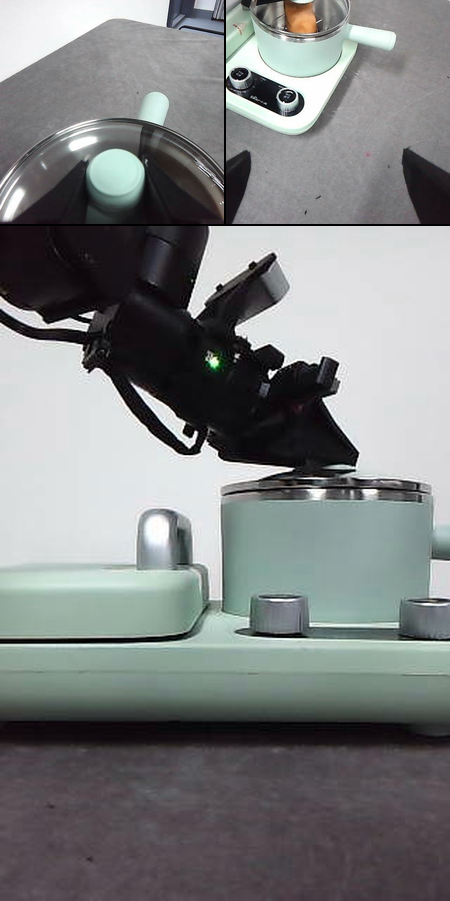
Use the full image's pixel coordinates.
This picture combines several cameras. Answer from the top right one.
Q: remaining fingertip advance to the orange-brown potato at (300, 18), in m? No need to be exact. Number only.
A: 0.31
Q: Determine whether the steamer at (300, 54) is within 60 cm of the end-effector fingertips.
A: yes
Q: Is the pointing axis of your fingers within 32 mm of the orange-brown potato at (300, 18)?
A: no
